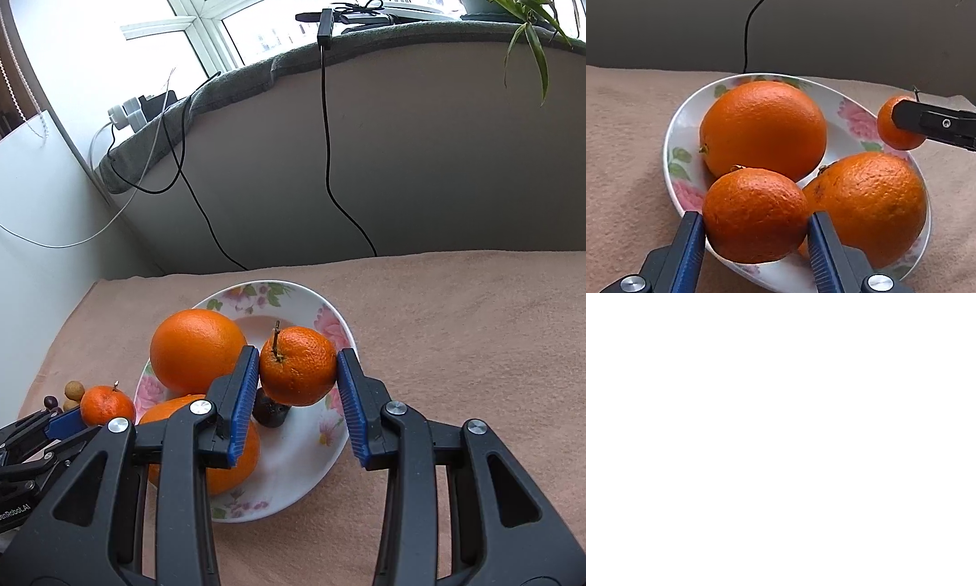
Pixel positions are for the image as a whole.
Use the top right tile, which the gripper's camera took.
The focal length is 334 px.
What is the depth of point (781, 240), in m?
0.110
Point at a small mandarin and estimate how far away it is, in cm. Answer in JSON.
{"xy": [756, 214], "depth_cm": 10.8}
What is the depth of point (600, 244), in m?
0.158
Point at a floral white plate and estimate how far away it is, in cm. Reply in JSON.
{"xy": [682, 154], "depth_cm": 18.8}
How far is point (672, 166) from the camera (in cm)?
17.5
